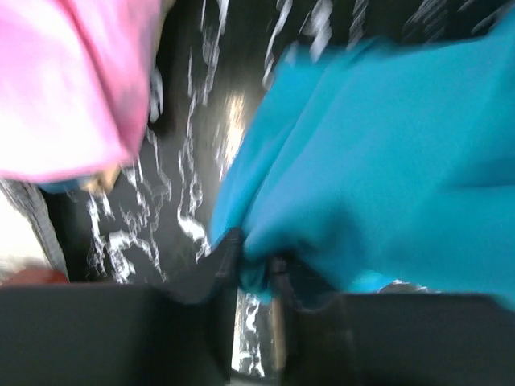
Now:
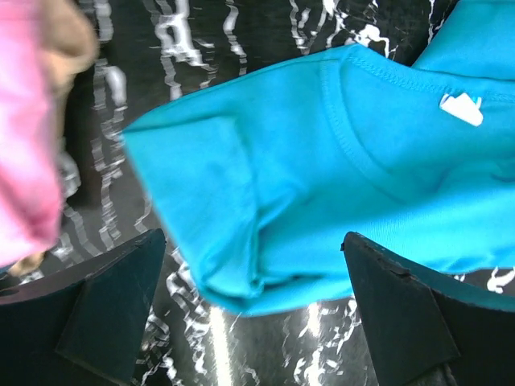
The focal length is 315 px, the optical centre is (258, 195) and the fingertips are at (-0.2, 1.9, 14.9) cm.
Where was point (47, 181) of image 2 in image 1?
[142, 88]
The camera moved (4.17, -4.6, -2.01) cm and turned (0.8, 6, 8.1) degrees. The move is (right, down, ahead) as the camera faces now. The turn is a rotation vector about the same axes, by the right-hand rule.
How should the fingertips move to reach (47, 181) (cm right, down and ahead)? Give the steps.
Same point in image 1: (142, 88)
Lens distortion: small
Without the rotation = (142, 88) rotated by (-0.8, -6, -8.1) degrees = (89, 108)
Shift in y = 108 - 181 = -73 px
Pixels from centre = 108 - 195 = -87 px
Depth = (focal length × move down - pixels from centre × move ahead) / shift = (315 × (-4.6) - (-87) × (-2.01)) / (-73) = (-1449 - 174.87) / (-73) = -1623.87 / (-73) = 22.2 cm
Right of the camera ≈ -15.1 cm
Down from the camera ≈ -1.0 cm
From the fingertips = (right, down, depth) - fingertips = (-15.1, -1.0, 22.2) - (-0.2, 1.9, 14.9) = (-14.9, -2.9, 7.3) cm
Would closing now pinch that exact spot? no
